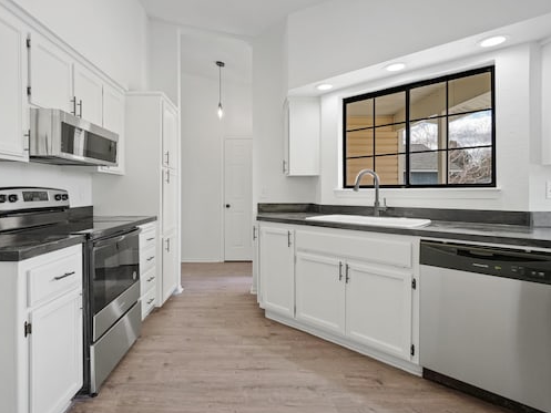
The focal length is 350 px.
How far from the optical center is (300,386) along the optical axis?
83.8 inches

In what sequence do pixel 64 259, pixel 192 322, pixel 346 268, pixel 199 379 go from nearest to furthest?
pixel 64 259
pixel 199 379
pixel 346 268
pixel 192 322

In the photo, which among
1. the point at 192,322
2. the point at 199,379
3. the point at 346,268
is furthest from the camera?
the point at 192,322

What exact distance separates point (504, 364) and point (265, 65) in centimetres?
349

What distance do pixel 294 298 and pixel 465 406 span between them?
1.34 meters

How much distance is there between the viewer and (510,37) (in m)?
2.36

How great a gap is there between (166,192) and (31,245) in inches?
84.7

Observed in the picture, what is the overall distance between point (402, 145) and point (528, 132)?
36.7 inches

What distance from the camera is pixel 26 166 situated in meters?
2.28

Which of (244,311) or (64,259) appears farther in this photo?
(244,311)

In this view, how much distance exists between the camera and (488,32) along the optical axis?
7.57 feet

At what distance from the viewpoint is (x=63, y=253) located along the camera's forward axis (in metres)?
1.67

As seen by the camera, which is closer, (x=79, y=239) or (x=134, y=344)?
(x=79, y=239)

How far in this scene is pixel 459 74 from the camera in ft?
9.23

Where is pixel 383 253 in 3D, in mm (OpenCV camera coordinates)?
(695, 301, 2372)

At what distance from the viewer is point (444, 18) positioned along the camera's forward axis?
2486mm

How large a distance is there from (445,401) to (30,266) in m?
2.19

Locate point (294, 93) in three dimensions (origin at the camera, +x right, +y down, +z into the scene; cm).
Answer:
(18, -112, 350)

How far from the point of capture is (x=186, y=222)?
6.01m

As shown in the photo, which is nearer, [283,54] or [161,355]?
[161,355]

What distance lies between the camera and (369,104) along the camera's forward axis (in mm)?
3389

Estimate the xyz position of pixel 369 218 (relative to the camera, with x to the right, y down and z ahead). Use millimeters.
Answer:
(753, 96, 2922)

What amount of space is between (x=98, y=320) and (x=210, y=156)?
434cm
